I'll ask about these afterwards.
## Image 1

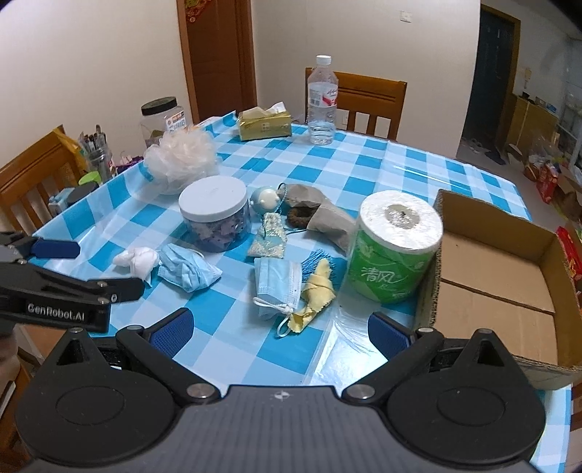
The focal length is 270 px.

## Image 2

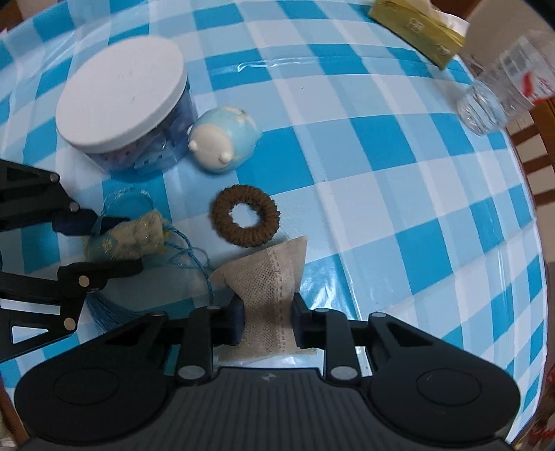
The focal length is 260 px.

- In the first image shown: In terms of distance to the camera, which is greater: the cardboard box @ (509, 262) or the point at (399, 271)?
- The cardboard box @ (509, 262).
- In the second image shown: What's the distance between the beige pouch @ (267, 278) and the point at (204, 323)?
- 6.0 cm.
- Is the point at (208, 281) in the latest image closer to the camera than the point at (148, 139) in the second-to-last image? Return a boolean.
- True
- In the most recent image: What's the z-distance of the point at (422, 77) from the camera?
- 23.3 cm.
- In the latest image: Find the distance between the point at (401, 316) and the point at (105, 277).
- 21.8 cm.
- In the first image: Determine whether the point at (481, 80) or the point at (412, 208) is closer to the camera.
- The point at (412, 208).
